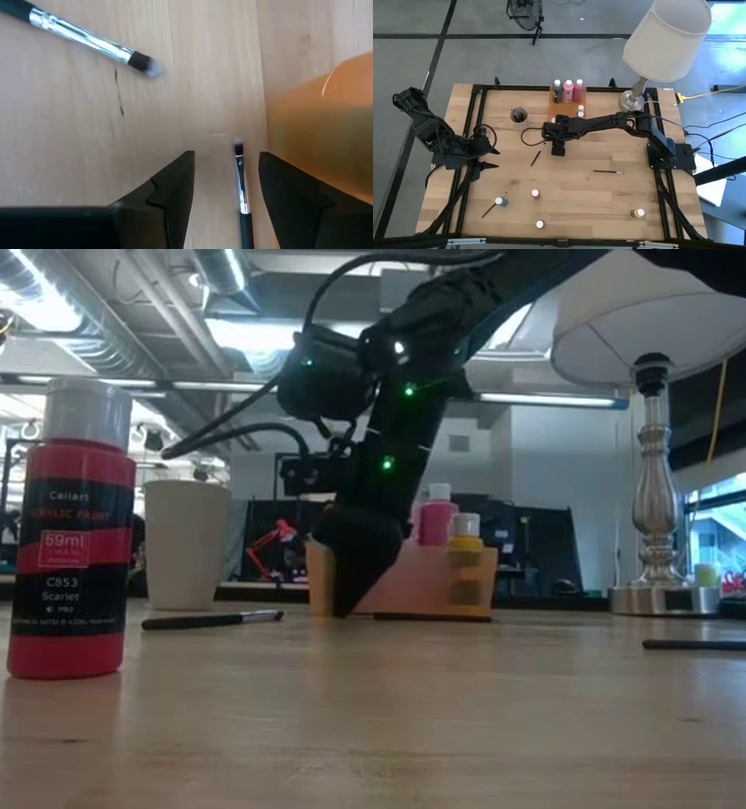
TCP-closest the thin paintbrush near (241, 197) or the orange tray near (333, 131)	the thin paintbrush
